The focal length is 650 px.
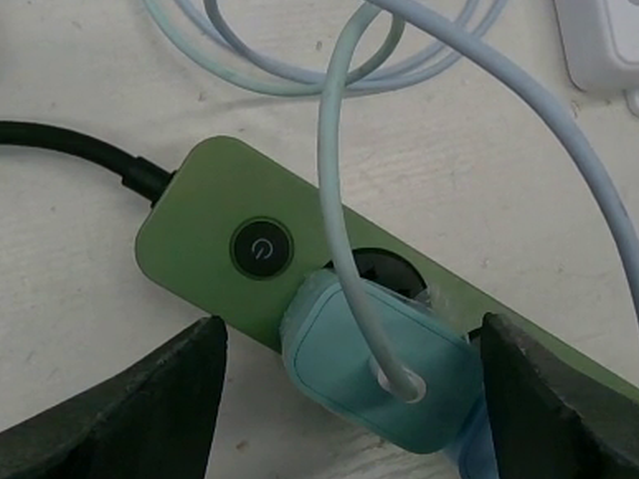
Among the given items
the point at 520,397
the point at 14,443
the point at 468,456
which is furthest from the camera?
the point at 468,456

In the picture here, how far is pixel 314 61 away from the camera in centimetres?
21.9

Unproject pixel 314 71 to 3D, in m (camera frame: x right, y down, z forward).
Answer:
(-0.001, -0.057, 0.218)

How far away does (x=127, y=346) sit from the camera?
7.82 inches

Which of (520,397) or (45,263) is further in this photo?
(45,263)

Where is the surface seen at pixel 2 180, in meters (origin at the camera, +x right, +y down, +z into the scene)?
(-0.092, -0.017, 0.197)

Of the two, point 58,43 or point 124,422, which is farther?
point 58,43

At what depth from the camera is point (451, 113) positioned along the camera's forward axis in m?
0.23

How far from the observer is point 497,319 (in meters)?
0.14

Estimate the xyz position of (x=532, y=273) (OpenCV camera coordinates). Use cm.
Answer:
(7.7, 1.2, 22.5)

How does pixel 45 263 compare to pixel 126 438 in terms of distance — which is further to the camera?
pixel 45 263

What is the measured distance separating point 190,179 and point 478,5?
13.0cm

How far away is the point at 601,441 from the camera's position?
0.245 feet

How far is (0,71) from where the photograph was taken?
0.20 metres

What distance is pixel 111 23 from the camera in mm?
208

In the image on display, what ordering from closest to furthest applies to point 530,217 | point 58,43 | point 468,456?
point 468,456, point 58,43, point 530,217

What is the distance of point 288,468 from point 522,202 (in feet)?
0.40

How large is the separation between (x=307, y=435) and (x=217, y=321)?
77mm

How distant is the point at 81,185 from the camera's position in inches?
7.92

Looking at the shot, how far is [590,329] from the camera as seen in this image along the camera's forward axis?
0.23 m

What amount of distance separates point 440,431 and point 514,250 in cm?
10.1

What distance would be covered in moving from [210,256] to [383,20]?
108 millimetres

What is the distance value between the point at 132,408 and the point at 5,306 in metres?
0.12
